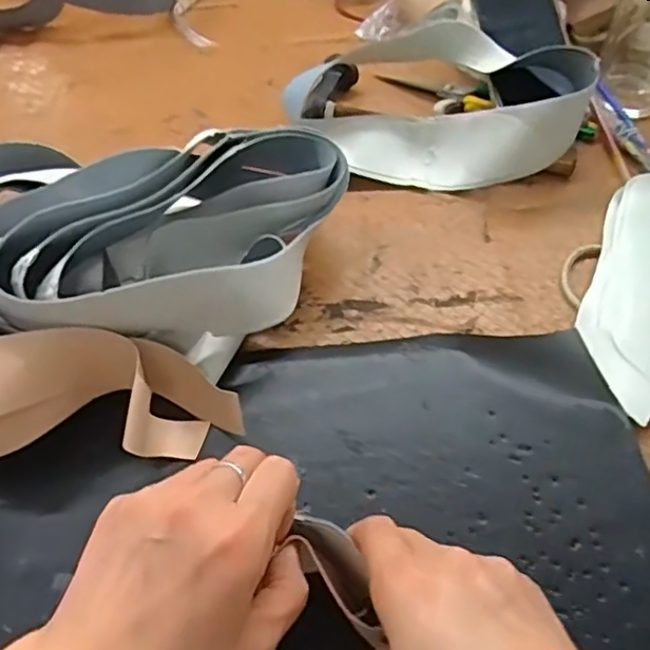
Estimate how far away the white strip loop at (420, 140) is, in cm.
55.1
